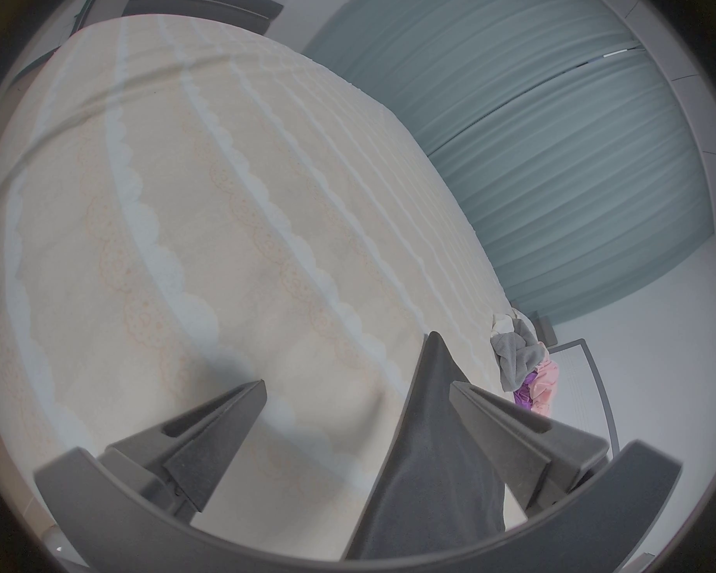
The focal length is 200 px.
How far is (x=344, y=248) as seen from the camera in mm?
165

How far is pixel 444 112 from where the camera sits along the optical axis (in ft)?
3.43

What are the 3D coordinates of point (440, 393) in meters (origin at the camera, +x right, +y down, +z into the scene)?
(0.075, 0.097, 0.161)

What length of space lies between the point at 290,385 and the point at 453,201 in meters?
1.07

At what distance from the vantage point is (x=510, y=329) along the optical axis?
1.504 feet

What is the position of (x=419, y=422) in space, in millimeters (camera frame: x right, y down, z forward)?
(47, 103, 132)

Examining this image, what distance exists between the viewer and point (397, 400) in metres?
0.14

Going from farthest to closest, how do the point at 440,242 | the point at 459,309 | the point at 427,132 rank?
the point at 427,132 > the point at 440,242 > the point at 459,309

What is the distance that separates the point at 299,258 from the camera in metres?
0.13

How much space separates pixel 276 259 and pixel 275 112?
193mm

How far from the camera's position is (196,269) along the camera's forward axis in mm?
82

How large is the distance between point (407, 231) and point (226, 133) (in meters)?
0.24

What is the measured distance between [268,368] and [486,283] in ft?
2.38

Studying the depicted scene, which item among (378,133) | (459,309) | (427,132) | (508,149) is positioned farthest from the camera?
(427,132)

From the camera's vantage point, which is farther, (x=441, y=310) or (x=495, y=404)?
(x=441, y=310)

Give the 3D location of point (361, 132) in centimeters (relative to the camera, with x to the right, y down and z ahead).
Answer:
(0.6, -29.8, 33.3)

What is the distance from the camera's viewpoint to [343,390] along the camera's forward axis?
4.47 inches

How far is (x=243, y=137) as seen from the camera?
5.14 inches

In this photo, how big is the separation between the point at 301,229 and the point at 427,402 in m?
0.17

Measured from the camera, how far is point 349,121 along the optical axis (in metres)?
0.32

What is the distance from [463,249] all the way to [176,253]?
611mm

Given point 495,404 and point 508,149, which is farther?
point 508,149

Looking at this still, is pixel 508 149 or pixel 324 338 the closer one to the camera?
pixel 324 338
